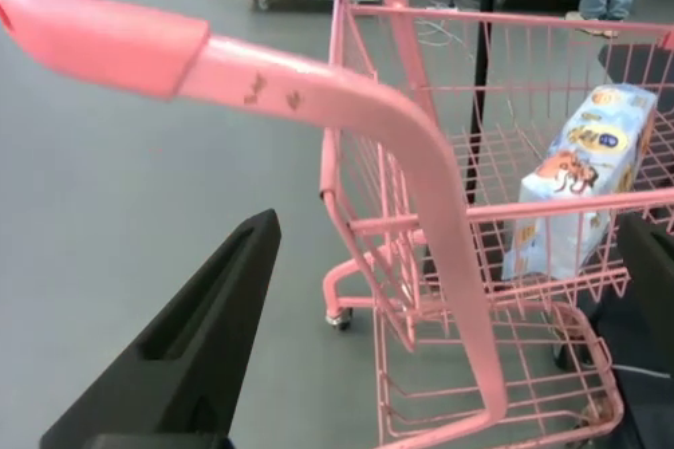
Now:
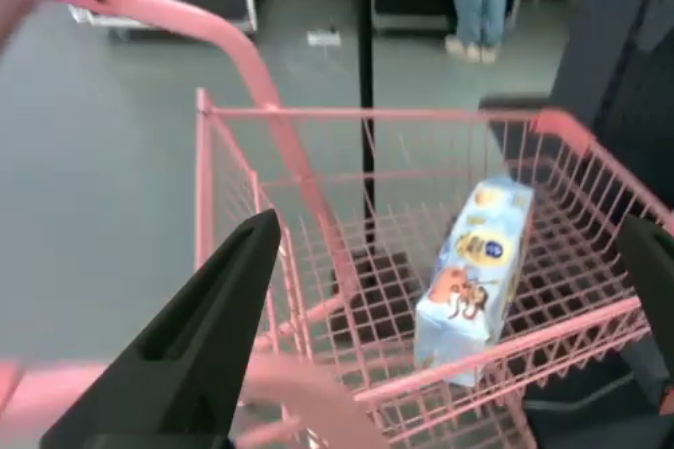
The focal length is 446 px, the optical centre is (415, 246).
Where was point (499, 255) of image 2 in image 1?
[613, 145]
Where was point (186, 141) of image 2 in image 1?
hidden
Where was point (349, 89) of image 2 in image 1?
[462, 55]
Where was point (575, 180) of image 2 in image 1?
out of view
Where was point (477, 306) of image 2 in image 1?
[586, 182]
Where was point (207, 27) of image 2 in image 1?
out of view
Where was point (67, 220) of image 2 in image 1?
[208, 156]
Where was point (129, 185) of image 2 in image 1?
[258, 131]
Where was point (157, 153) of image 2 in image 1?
hidden
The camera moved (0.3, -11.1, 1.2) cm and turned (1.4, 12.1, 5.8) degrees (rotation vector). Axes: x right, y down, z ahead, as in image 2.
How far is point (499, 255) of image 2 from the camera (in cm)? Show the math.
In image 1: (613, 145)
Lens distortion: small
Corrected for the turn = (613, 145) rotated by (-1.4, -12.1, -5.8) degrees = (498, 149)
Shift in y = 149 − 255 = -106 px
Pixels from centre = 149 − 246 = -97 px
Depth = (focal length × move down − pixels from centre × move ahead) / shift = (446 × (-11.1) − (-97) × 1.2) / (-106) = (-4950.6 − (-116.4)) / (-106) = -4834.2 / (-106) = 45.6 cm
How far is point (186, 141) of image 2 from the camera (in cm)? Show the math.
In image 1: hidden, so can't triangulate
Depth ≈ 171.5 cm
